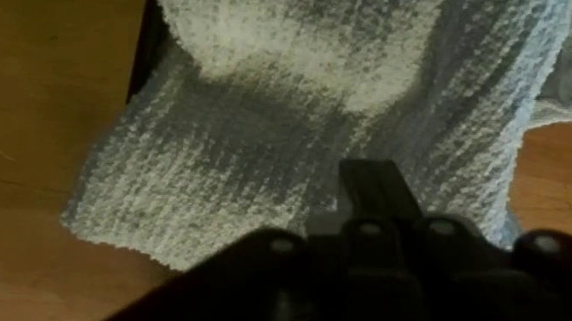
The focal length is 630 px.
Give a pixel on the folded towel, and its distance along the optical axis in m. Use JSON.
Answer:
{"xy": [322, 16], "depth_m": 0.197}

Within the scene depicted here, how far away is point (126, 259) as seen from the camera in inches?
16.38

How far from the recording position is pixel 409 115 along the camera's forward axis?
201mm

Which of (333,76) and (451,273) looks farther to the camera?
(333,76)

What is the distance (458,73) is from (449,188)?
0.113 ft

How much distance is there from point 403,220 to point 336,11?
8.4 cm

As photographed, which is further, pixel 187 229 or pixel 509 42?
pixel 187 229

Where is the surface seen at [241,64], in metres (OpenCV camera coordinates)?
(-0.015, -0.033, 0.211)

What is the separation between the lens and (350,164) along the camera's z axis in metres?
0.165

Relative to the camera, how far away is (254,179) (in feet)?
0.686

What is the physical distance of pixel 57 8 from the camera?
1.118 feet

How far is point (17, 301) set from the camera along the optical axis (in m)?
0.434

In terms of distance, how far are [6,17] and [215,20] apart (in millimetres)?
200

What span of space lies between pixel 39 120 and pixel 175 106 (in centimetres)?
19.3

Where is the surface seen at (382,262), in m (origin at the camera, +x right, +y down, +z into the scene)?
(0.017, 0.018, 0.117)

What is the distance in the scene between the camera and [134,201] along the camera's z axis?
0.217 metres

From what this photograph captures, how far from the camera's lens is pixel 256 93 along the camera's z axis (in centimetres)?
21.3

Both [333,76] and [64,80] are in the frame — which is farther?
[64,80]
